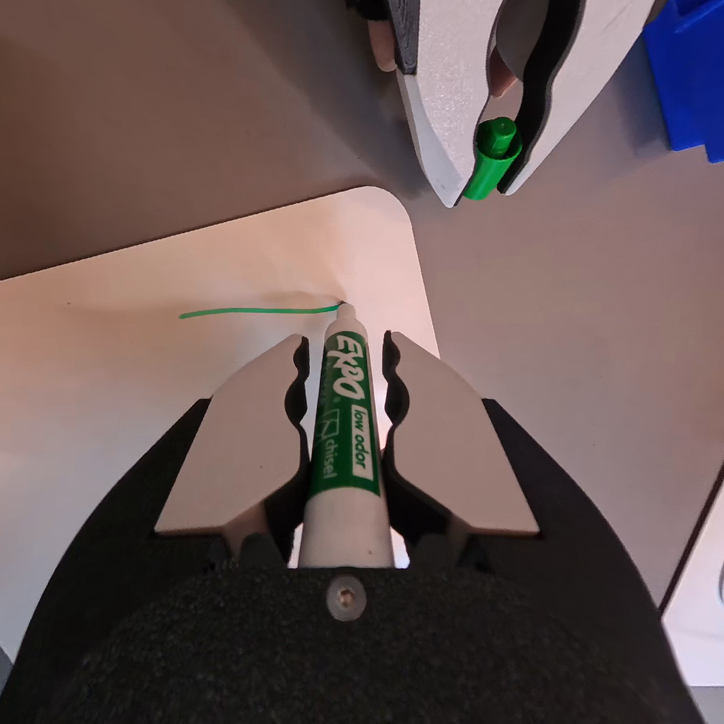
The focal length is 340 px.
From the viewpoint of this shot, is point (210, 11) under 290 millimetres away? Yes
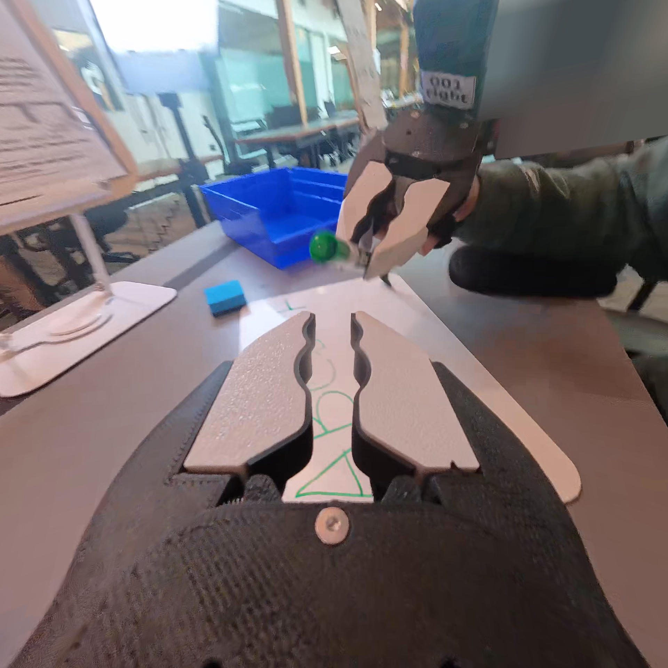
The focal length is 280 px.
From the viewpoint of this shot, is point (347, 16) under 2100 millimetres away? Yes
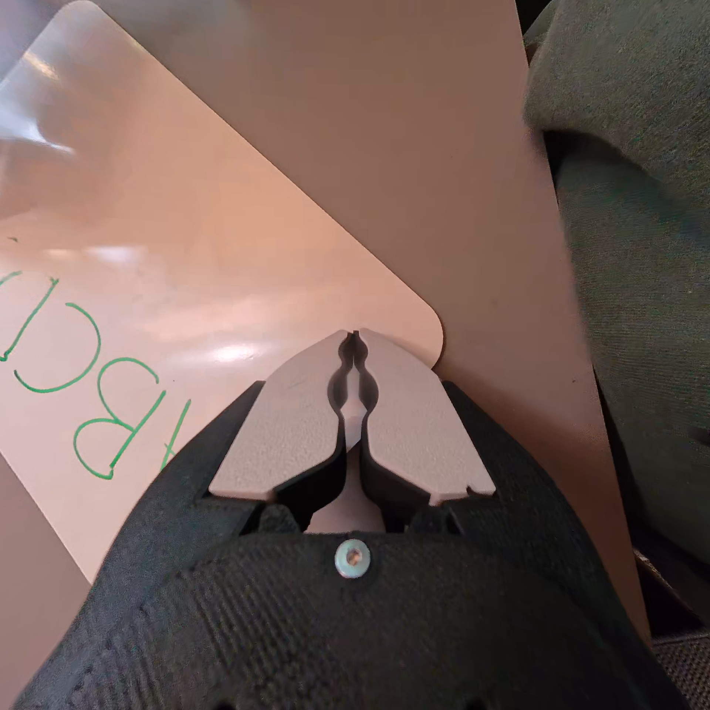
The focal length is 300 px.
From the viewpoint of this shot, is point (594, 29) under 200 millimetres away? Yes
